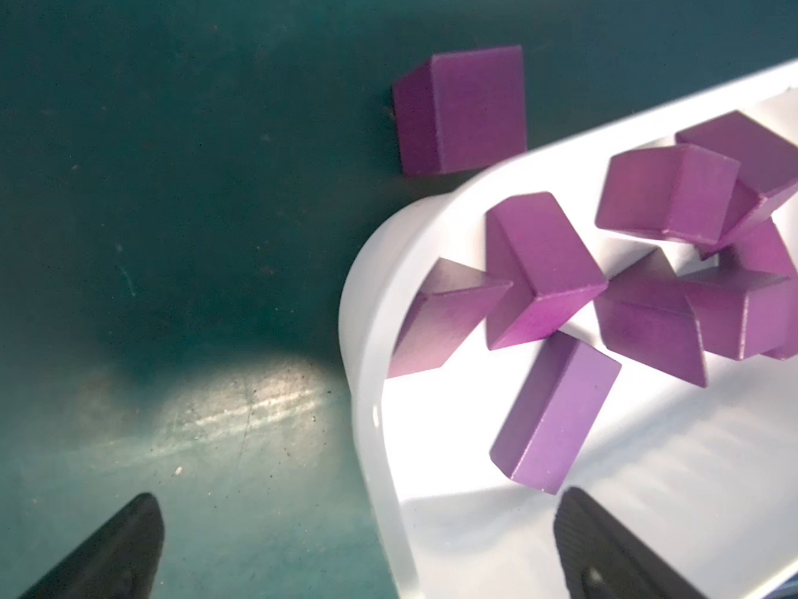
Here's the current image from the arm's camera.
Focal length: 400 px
Input: Would a gripper entering from the left border of the photo reach the white tray @ (739,472) sooner than one entering from the right border?
Output: no
Input: Were the photo reflected across its vertical midline, where would the white tray @ (739,472) end up, left or right?
Output: left
